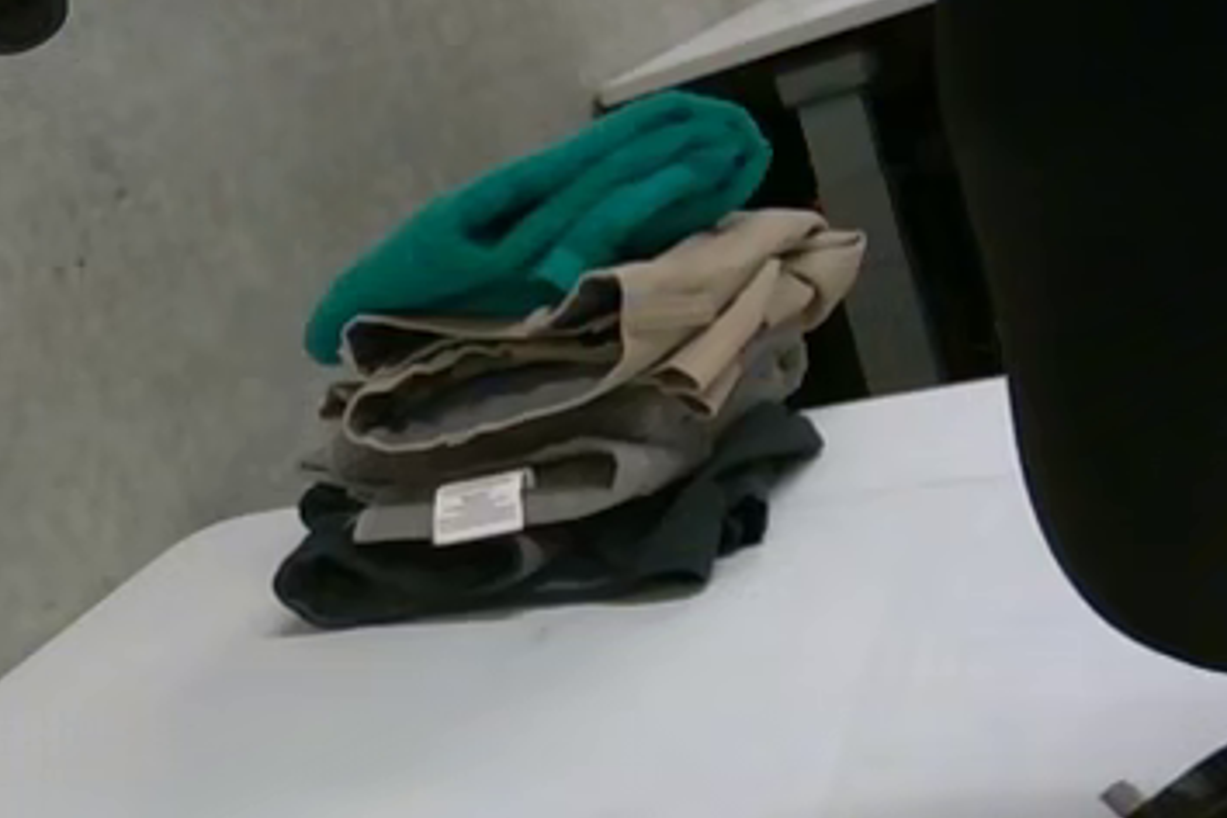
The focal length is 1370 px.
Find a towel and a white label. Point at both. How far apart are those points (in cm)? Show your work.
Towel: pixel (670, 164), depth ≈ 61.9 cm
White label: pixel (476, 511), depth ≈ 62.1 cm
Offset across the image ≈ 18.1 cm
Depth offset = 62.1 − 61.9 = 0.2 cm
Total distance = √(offset across the image² + depth offset²) = √(18.1² + 0.2²) = 18.1 cm
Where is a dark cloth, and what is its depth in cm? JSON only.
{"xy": [646, 545], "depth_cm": 60.1}
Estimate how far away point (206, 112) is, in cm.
109.6
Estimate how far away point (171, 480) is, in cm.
99.8
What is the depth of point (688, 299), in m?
0.587
